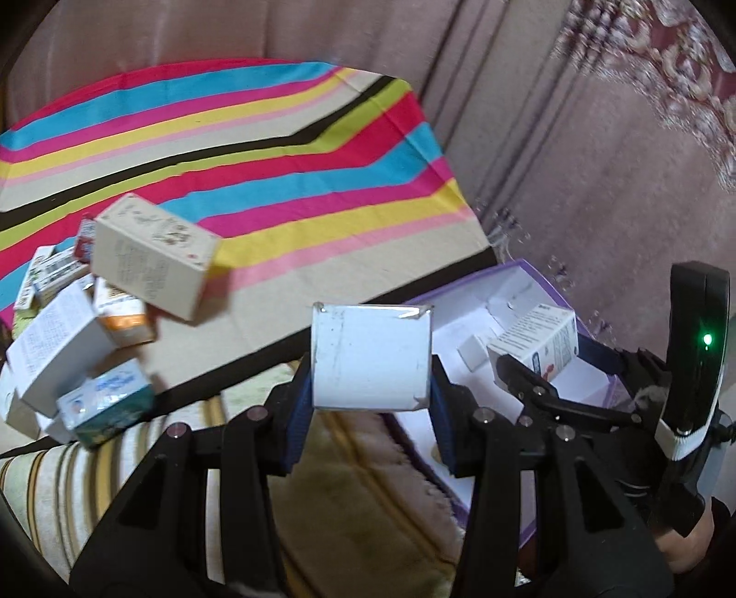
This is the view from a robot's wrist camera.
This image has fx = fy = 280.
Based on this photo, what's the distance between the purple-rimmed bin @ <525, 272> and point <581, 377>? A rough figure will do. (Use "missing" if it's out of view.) 0.19 m
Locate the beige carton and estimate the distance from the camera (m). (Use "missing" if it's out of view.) <152, 258>, 0.15 m
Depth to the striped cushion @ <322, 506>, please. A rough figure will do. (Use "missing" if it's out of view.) 0.10 m
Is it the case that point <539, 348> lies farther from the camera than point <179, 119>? No
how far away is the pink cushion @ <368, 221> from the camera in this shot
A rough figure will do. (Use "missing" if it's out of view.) missing
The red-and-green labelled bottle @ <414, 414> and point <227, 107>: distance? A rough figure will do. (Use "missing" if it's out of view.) missing
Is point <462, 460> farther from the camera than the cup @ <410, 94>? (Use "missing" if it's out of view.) missing
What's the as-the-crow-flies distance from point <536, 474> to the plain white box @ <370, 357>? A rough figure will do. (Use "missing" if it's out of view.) 0.07 m
